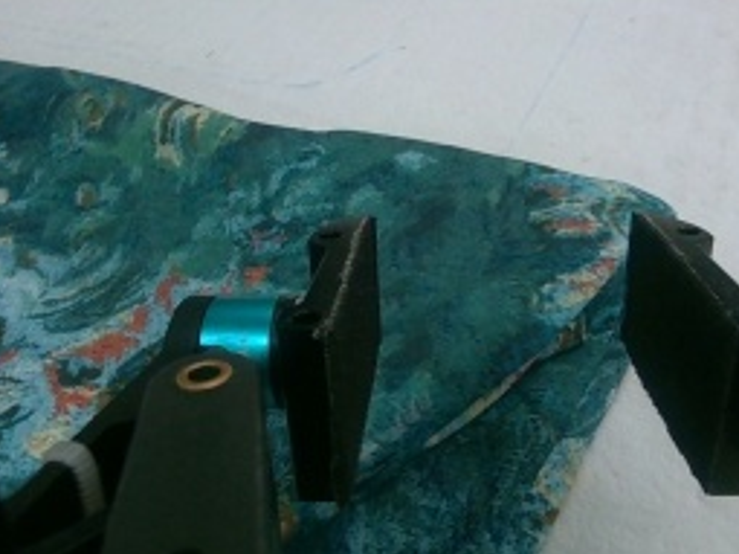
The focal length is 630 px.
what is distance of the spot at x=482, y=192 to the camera 16.9 cm
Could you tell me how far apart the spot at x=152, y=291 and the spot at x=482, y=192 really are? 9.7 cm
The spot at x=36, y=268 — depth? 20.8 cm
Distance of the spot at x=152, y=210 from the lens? 20.4 cm
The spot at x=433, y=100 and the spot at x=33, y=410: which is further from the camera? the spot at x=433, y=100
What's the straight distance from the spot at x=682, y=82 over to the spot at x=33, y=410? 22.1 cm
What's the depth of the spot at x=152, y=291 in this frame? 18.5 cm
